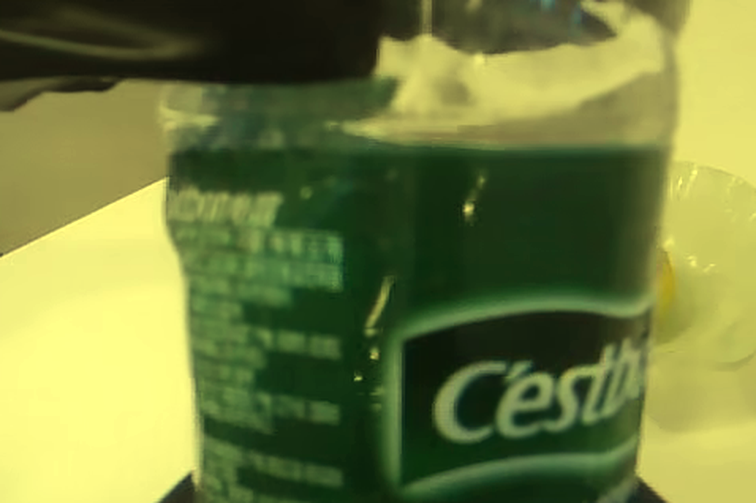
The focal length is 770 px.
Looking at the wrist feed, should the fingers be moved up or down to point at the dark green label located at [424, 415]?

up

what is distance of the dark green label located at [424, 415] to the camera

2.9 in

